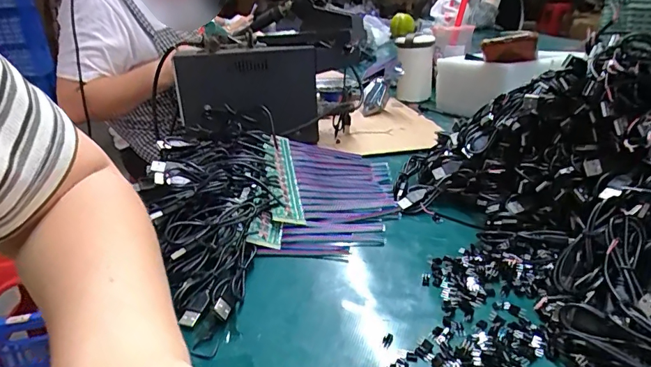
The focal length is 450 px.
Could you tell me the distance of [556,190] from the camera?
1.272ft

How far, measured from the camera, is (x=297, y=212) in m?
0.440

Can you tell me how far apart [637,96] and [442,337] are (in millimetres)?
261

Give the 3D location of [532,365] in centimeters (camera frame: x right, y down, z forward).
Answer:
(12.8, 11.3, 27.7)

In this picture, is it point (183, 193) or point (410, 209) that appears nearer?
point (183, 193)

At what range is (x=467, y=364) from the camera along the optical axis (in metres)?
0.278

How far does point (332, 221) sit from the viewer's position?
1.467 feet

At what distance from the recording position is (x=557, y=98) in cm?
40.1

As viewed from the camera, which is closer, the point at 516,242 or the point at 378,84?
the point at 516,242

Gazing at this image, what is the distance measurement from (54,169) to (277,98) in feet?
1.169

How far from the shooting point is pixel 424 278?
1.186 ft

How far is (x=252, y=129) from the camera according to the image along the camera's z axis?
0.526 metres

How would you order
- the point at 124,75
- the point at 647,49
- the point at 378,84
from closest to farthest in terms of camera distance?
the point at 647,49 → the point at 378,84 → the point at 124,75

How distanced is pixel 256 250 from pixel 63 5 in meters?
0.786

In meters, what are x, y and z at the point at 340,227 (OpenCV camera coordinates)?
(0.015, 0.043, 0.437)

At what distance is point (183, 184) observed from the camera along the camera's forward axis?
39.8 cm

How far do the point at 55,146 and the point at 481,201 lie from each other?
379 mm

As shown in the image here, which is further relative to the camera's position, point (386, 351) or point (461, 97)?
point (461, 97)

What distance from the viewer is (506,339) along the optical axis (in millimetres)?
294

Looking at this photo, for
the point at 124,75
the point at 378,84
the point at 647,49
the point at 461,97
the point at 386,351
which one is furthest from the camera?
the point at 124,75

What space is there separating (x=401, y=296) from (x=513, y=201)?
16.3 centimetres

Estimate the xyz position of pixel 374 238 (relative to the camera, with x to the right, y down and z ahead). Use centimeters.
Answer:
(4.6, 5.2, 42.1)

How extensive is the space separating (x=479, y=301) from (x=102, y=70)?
2.980 ft
